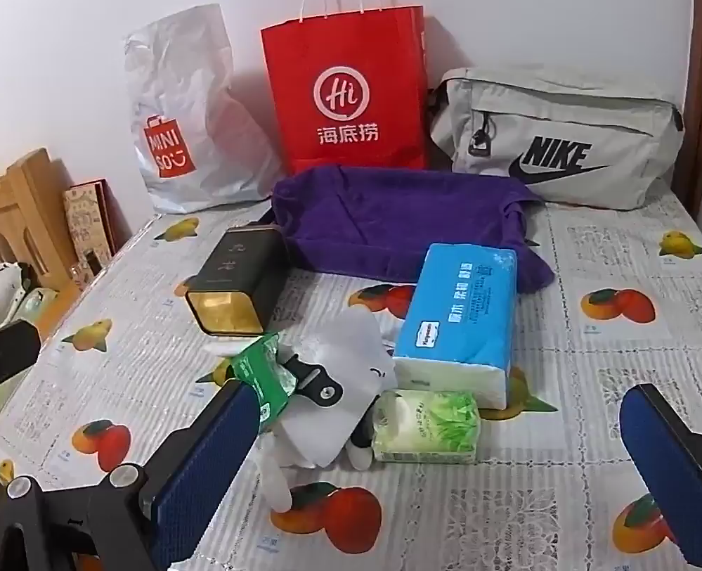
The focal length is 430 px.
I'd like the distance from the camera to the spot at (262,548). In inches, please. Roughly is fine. 11 inches
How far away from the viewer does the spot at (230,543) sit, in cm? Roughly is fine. 27 centimeters
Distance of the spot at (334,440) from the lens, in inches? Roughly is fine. 11 inches
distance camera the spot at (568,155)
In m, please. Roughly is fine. 0.51 meters
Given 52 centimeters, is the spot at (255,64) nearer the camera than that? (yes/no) no
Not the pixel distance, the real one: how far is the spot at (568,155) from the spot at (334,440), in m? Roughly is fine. 0.47 meters
